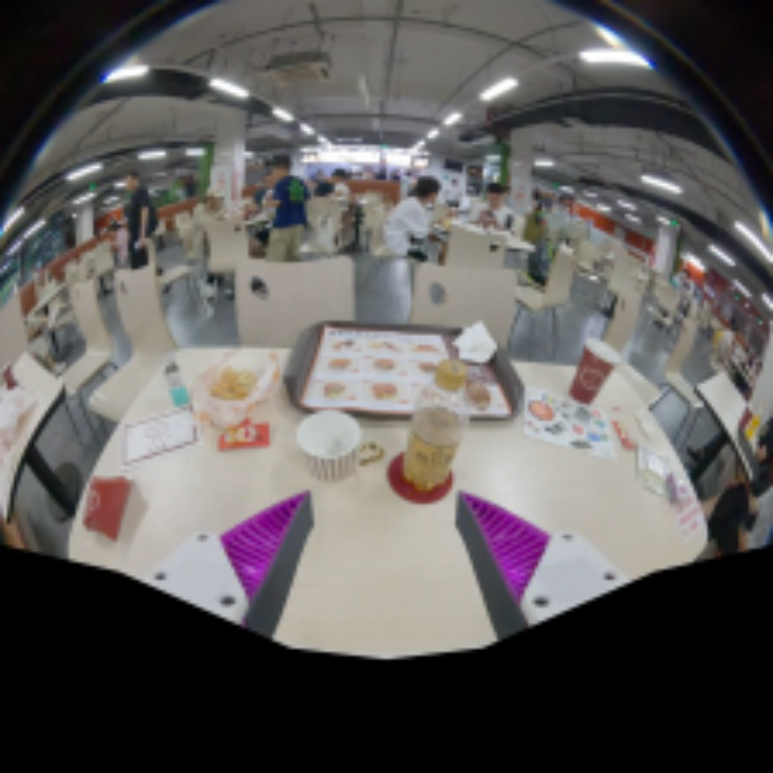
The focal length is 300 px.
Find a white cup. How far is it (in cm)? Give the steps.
Position in the image: (333, 439)
Edges: (329, 412), (329, 481)
Span in pixels = 481 - 412 = 69 px
Physical span ≈ 9.1 cm
Distance from the camera = focal length × physical span / span in pixels = 300 × 9.1 / 69 = 39.6 cm
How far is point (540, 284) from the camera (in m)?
2.209
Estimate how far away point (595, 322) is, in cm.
327.9
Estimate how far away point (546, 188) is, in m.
5.535
